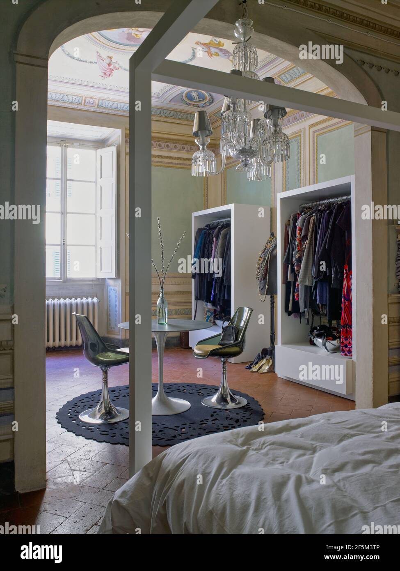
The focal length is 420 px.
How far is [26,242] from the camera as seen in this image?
2.32 meters

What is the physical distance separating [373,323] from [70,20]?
297 centimetres

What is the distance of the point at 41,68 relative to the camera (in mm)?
2363

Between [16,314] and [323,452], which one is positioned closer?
[323,452]

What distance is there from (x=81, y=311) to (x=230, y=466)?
5.58m

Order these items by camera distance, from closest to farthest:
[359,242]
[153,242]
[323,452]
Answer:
[323,452]
[359,242]
[153,242]

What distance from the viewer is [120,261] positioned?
6488mm

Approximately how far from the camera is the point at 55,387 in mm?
4395

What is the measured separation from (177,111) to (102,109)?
115 centimetres

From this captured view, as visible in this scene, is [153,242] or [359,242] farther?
[153,242]

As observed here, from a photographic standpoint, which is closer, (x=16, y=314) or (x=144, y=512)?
(x=144, y=512)

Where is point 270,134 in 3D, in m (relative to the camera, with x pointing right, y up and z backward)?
(0.55, 1.17, -3.28)

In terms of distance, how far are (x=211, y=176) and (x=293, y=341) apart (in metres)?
3.31

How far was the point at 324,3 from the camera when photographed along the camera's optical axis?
10.6 ft

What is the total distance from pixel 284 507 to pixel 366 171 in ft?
9.75

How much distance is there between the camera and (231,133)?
3.22 m

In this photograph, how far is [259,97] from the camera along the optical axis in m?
1.88

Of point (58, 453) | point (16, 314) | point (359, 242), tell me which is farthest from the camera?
point (359, 242)

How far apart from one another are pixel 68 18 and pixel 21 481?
8.62 ft

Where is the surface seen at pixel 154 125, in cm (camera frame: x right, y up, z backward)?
(-71, 250, -661)

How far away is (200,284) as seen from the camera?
21.0 feet

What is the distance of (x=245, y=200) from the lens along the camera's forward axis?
20.9ft

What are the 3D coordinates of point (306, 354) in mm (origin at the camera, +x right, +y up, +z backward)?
(1113, -720, -4434)
